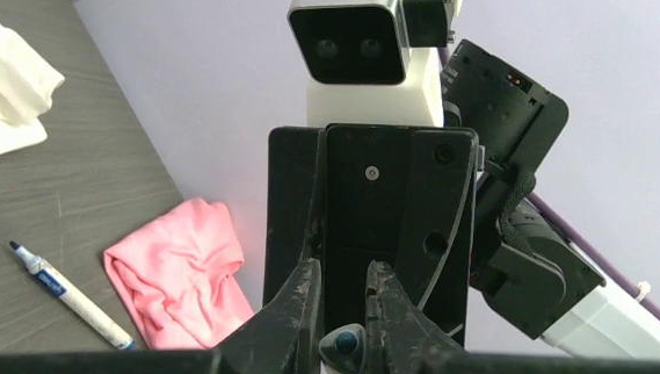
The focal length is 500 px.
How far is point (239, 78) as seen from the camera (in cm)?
73.4

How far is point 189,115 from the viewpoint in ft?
2.46

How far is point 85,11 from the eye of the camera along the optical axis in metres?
0.76

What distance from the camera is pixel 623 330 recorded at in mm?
287

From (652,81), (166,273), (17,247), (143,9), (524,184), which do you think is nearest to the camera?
(524,184)

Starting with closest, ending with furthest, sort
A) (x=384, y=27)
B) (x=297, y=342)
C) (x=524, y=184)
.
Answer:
1. (x=297, y=342)
2. (x=384, y=27)
3. (x=524, y=184)

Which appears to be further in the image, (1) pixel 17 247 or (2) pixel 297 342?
(1) pixel 17 247

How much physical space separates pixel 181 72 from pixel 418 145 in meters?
0.64

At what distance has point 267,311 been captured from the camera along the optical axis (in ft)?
0.34

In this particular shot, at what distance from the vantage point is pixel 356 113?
0.690 ft

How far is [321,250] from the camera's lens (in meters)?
0.19

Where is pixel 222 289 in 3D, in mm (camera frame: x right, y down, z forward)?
(-139, 133, 646)

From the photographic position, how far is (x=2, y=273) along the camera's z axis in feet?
1.30

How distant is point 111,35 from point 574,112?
66.5 centimetres

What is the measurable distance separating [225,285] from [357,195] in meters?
0.50

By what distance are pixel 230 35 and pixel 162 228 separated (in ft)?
0.99

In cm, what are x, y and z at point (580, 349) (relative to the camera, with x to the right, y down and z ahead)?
(15.2, 9.8, 29.1)

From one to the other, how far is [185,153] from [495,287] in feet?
1.92

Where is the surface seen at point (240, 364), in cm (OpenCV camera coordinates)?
(-1.4, 2.7, 7.6)

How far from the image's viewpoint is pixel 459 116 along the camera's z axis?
0.25 meters

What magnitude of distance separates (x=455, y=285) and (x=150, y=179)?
561 millimetres

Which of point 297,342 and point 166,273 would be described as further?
point 166,273

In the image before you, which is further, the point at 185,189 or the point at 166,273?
the point at 185,189
